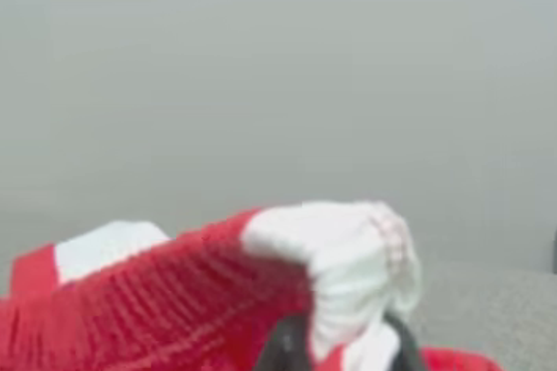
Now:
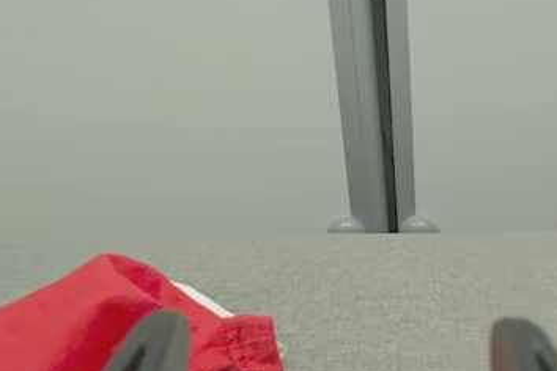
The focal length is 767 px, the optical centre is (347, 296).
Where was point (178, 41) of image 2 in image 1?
out of view
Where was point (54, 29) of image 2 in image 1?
out of view
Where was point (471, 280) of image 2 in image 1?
out of view
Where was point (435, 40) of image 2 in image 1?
out of view
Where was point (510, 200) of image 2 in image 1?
out of view
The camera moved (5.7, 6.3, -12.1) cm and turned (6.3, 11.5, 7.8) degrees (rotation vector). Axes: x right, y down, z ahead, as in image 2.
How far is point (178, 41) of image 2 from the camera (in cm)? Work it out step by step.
Match in image 1: out of view, so can't triangulate
Estimated depth ≈ 68.1 cm
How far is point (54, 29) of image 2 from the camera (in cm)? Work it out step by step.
Match in image 1: out of view, so can't triangulate
Estimated depth ≈ 69.4 cm
